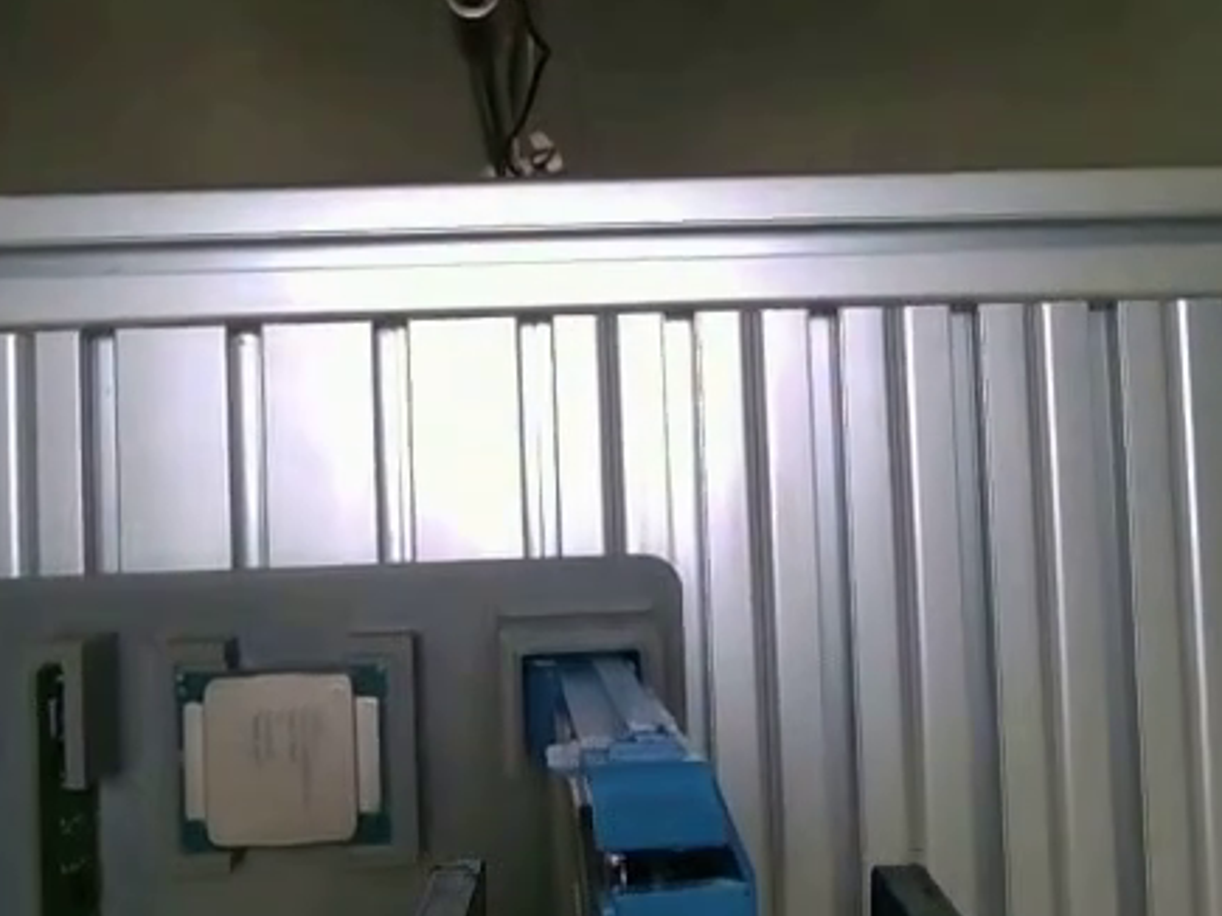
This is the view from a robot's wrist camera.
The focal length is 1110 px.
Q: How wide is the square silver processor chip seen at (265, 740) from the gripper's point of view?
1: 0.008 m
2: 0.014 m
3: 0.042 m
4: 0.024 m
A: 3
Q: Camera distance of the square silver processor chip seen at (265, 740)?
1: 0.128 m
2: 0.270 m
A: 2
